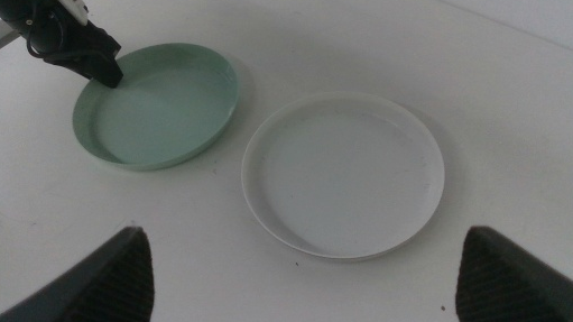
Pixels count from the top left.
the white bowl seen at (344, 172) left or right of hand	right
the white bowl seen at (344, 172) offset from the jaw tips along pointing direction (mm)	347
